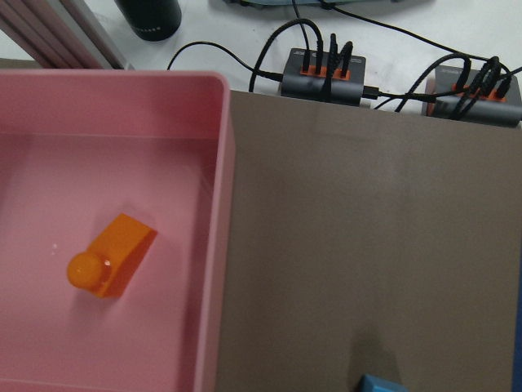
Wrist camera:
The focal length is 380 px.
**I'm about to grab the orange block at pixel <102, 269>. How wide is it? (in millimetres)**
40mm

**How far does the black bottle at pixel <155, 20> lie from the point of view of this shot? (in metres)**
0.461m

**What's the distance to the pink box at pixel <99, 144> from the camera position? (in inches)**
13.1in

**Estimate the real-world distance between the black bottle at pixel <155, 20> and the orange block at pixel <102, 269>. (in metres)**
0.323m

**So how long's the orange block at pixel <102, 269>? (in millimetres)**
62mm

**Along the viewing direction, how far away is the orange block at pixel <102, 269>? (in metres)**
0.284m

